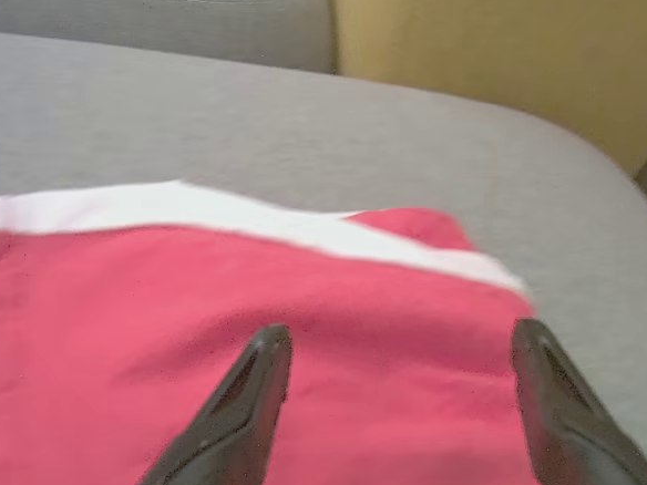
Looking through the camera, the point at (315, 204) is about 0.235 meters away.
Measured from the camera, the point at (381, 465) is 0.156 meters away.
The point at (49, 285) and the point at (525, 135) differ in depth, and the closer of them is the point at (49, 285).
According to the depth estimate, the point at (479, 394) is 0.170 meters from the camera.
